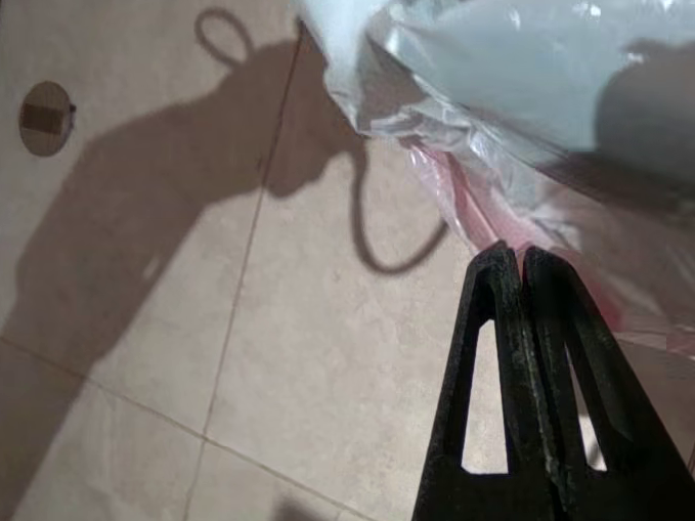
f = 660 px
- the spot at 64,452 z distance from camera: 21.9 in
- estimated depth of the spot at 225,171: 18.8 in
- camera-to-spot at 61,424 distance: 22.0 in
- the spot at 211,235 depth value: 19.0 in
